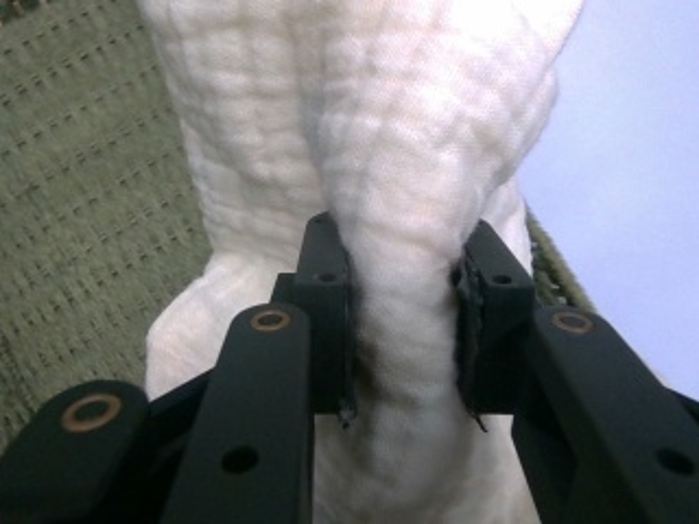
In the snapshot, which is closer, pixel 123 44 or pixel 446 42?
pixel 446 42

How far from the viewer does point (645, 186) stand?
1.026ft

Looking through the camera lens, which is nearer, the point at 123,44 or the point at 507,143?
the point at 507,143

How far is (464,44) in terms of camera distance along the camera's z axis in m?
0.089

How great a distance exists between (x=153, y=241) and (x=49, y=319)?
75 mm

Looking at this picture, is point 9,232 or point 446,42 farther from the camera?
point 9,232

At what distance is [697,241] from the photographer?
310 millimetres

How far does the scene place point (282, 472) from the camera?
51 millimetres

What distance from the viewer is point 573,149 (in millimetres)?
313

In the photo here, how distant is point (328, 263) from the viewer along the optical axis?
0.294ft

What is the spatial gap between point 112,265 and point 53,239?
38 mm

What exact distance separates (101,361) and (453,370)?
251mm

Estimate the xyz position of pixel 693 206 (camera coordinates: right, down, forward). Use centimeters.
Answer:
(23.4, -3.8, 31.3)

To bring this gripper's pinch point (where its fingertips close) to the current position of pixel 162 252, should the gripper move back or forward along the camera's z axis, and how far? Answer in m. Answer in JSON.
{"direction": "forward", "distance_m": 0.178}

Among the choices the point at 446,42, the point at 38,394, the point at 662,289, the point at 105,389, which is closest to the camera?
the point at 105,389

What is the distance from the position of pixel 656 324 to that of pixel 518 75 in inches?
11.03

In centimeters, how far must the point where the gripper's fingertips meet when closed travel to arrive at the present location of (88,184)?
25.3

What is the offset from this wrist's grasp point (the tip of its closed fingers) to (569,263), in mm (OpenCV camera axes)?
(130, -1, 193)

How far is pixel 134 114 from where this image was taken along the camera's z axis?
0.976ft

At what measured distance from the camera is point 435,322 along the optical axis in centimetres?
9.3

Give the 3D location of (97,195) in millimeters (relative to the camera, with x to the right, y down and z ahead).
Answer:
(-153, -40, 291)

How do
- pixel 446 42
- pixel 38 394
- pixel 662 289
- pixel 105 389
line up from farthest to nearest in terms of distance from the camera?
pixel 662 289
pixel 38 394
pixel 446 42
pixel 105 389

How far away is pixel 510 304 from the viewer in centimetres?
8.1

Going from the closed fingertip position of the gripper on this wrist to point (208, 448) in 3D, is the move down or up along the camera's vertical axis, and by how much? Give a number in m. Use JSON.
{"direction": "down", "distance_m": 0.019}

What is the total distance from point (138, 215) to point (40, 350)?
0.315ft

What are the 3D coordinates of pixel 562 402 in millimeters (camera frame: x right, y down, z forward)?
(30, 20, 66)
